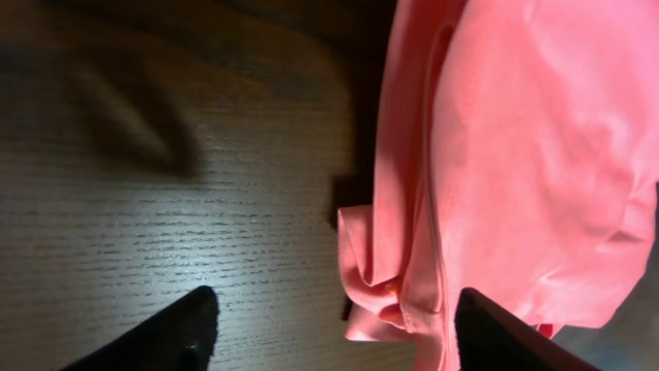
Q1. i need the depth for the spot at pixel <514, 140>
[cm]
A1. Roughly 11.8 cm from the viewpoint.

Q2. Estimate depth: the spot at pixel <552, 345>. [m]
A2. The spot at pixel <552, 345> sits about 0.063 m away.

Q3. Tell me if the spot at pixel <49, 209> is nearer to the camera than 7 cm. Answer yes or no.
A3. no

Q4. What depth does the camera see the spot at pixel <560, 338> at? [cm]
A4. About 30.2 cm.

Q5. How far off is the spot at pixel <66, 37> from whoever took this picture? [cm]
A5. Its depth is about 8.9 cm.

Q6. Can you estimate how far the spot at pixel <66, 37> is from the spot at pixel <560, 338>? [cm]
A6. My estimate is 39.4 cm.

